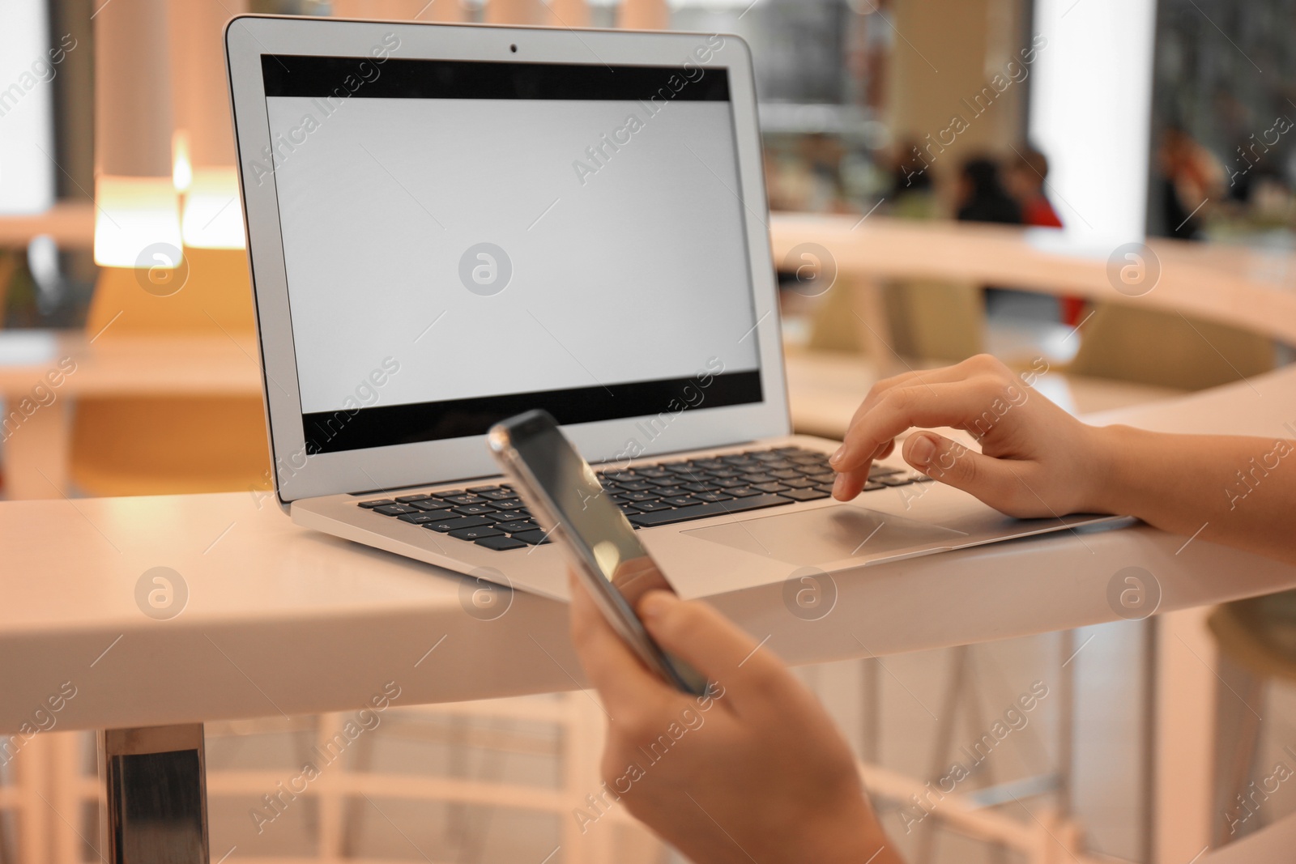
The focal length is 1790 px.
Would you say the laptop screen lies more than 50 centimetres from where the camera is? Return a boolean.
True
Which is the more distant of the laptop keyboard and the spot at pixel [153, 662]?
The laptop keyboard.
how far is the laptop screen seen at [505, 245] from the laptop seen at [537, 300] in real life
About 3.0 centimetres.
